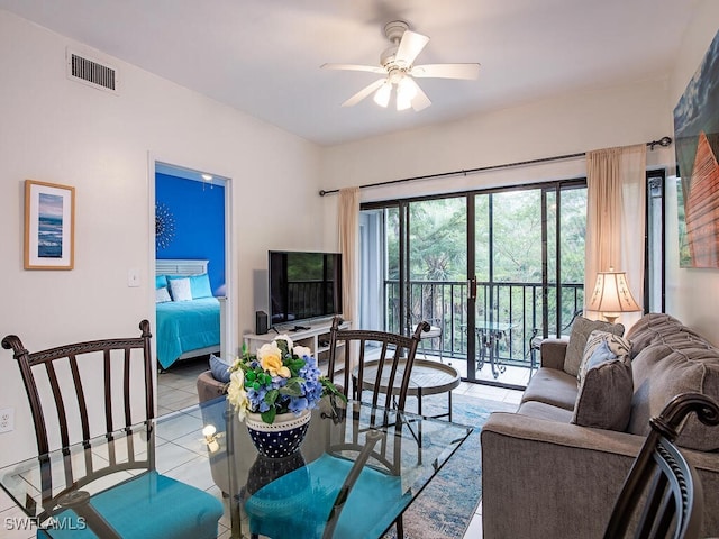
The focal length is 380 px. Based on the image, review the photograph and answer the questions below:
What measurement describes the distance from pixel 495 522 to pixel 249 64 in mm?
3130

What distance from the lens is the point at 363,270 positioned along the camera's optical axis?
4949mm

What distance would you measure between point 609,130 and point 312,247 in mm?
3178

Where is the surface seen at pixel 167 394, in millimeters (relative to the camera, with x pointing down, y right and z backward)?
(1240, -1897, -3799)

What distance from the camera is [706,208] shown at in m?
1.88

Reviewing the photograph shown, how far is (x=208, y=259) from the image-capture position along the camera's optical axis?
6.55 metres

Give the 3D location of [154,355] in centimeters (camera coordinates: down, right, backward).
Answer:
(70, -166, -311)

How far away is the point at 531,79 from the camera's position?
309 cm

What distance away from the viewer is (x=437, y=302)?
4539mm

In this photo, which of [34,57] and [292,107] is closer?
[34,57]

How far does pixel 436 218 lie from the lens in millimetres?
4332

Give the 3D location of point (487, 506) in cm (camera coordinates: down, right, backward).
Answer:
(90, 48, -145)

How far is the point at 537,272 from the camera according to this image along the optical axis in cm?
381

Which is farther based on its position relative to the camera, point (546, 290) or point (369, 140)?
point (369, 140)

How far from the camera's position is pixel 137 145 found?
9.39 ft

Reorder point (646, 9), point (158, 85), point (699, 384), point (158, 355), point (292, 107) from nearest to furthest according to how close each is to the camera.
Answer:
1. point (699, 384)
2. point (646, 9)
3. point (158, 85)
4. point (292, 107)
5. point (158, 355)

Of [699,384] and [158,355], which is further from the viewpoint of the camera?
[158,355]

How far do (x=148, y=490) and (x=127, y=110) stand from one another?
8.58 ft

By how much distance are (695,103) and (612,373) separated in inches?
64.6

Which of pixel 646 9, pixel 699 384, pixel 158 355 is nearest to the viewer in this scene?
pixel 699 384

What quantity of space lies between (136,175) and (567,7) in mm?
3049

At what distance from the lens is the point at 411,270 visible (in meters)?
4.52

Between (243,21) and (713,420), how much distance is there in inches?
109
